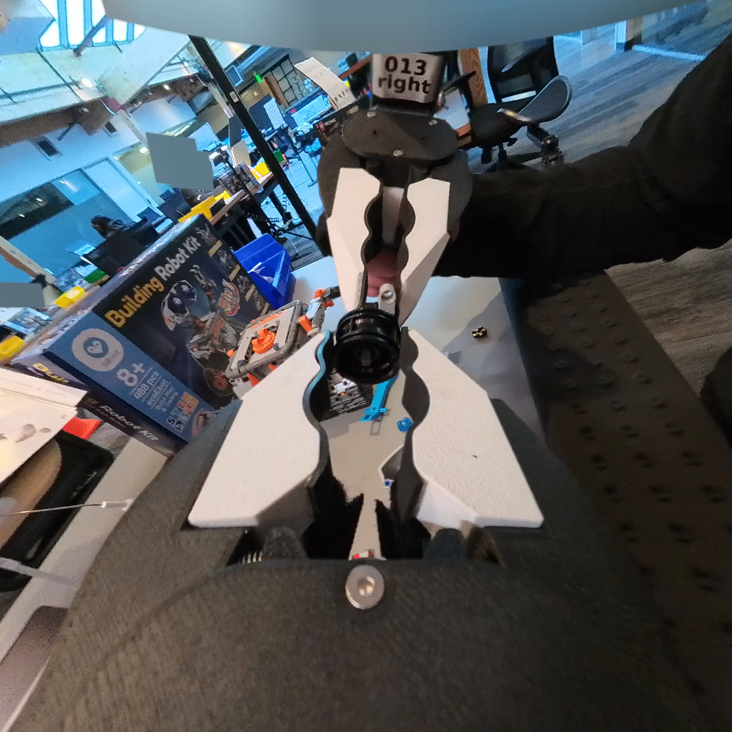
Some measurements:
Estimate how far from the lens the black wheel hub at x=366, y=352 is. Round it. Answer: 14 cm
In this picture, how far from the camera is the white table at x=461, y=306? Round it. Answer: 42 cm
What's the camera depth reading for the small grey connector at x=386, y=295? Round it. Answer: 15 cm
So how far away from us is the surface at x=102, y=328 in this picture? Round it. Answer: 34 cm
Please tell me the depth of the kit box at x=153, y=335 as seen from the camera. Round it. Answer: 39 cm
